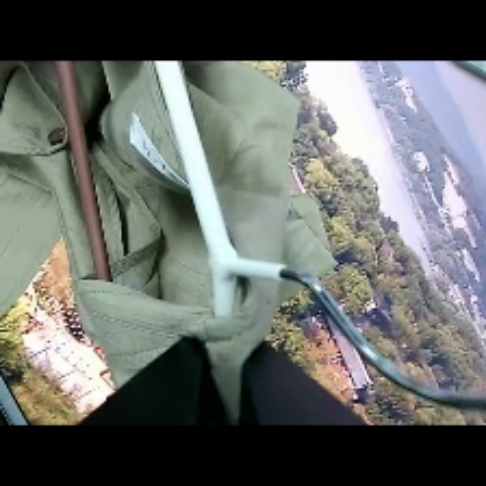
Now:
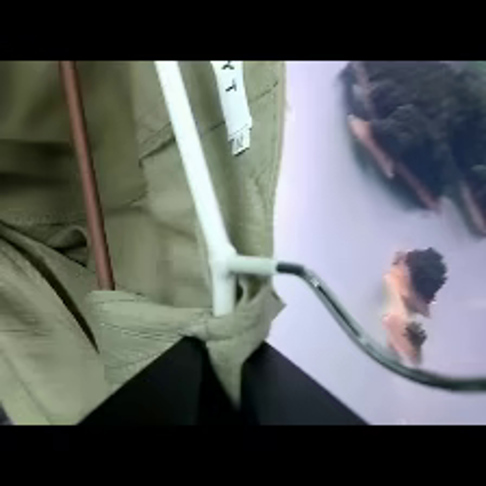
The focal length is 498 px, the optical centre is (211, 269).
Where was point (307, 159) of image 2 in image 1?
[374, 149]
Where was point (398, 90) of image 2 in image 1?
out of view
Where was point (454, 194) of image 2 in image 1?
out of view
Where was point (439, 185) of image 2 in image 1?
out of view
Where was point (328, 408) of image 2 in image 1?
on the gripper
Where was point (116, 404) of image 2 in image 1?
on the gripper
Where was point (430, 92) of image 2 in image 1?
out of view
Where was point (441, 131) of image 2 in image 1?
out of view
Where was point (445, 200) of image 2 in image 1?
out of view
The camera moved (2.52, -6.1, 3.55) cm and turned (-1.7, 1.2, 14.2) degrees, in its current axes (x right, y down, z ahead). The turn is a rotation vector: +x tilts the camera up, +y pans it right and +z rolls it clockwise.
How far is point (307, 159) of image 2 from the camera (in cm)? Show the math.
Match in image 1: (374, 149)
Lens distortion: small
Without the rotation = (374, 149) rotated by (1.7, -1.2, -14.2) degrees = (328, 99)
Shift in y = 99 − 159 = -60 px
Pixels from centre = 99 − 269 = -170 px
Depth = (focal length × move down − pixels from centre × move ahead) ÷ shift = (498 × (-6.1) − (-170) × 3.55) ÷ (-60) = (-3037.8 − (-603.5)) ÷ (-60) = -2434.3 ÷ (-60) = 40.6 cm
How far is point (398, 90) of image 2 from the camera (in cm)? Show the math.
Match in image 1: out of view, so can't triangulate
Depth ≈ 41.7 cm
